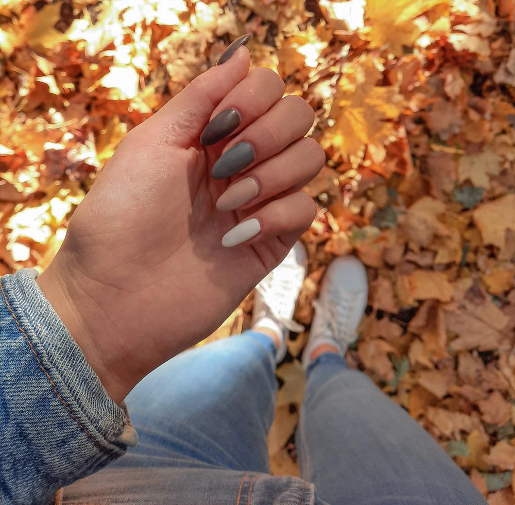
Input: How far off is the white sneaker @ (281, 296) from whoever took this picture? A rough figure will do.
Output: about 36in
